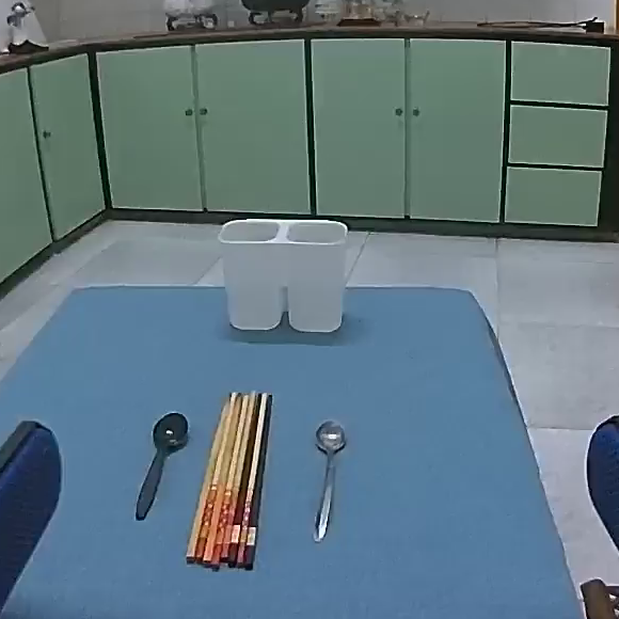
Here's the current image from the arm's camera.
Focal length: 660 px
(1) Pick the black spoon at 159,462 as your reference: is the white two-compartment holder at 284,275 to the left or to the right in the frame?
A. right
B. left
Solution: A
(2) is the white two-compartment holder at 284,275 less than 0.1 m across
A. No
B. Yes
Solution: A
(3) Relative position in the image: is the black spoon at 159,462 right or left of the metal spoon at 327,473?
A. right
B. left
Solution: B
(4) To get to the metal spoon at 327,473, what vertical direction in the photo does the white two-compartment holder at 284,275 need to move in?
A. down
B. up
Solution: A
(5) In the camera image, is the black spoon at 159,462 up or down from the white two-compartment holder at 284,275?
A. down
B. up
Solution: A
